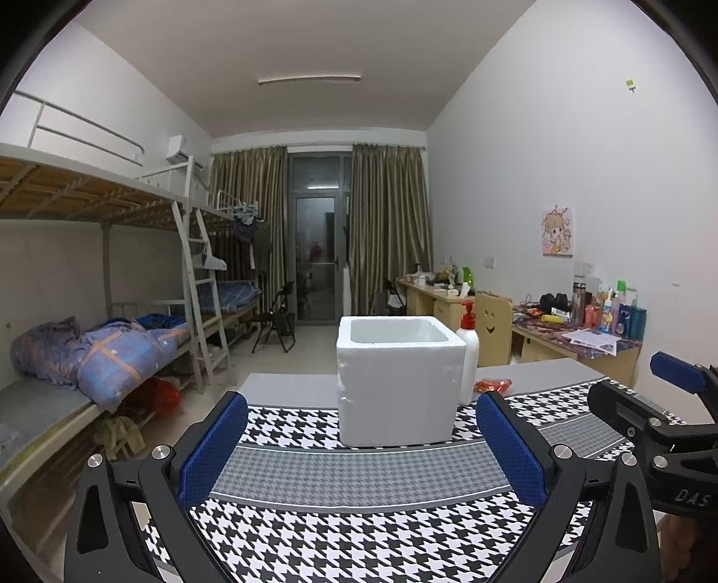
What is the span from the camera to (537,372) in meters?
0.604

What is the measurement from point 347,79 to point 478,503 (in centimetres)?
347.0

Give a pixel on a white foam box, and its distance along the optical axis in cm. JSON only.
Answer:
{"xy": [400, 381], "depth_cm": 35.2}

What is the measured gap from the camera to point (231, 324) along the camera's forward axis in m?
3.012

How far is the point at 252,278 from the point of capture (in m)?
3.713

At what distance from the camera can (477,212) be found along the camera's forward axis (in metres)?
2.456

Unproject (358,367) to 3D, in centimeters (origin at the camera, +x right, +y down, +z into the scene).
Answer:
(-0.4, 7.0, 34.6)

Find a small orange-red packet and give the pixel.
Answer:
(492, 385)

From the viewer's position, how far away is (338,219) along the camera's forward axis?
154.02 inches

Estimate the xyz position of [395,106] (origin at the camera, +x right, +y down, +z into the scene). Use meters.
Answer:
(0.456, -2.759, 2.941)

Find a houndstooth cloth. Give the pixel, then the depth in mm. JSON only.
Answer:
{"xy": [359, 529], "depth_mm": 224}

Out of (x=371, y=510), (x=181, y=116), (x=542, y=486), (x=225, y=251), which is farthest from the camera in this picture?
(x=225, y=251)

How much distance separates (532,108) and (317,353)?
3074mm

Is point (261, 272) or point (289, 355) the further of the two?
point (261, 272)

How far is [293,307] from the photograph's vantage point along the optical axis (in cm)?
406.2

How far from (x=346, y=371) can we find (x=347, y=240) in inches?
148.59

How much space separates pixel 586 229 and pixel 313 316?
364.9 centimetres

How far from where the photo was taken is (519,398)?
0.484 m

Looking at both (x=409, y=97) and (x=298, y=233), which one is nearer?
(x=409, y=97)

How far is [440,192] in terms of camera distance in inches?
133.83
